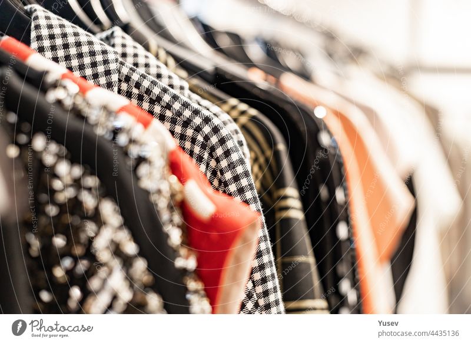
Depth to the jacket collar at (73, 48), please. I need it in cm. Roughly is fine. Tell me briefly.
Approximately 78 cm.

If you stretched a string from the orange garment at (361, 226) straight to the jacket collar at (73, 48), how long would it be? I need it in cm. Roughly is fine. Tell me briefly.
About 49 cm apart.

